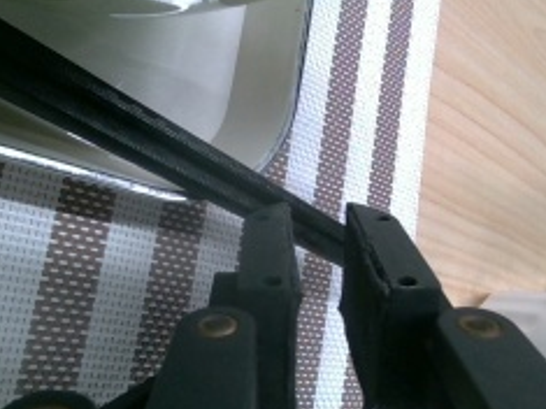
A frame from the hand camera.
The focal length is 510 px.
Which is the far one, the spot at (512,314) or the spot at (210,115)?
The spot at (512,314) is farther.
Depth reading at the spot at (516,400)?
Approximately 2.2 inches.
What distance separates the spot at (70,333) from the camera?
Estimated at 4.0 inches.
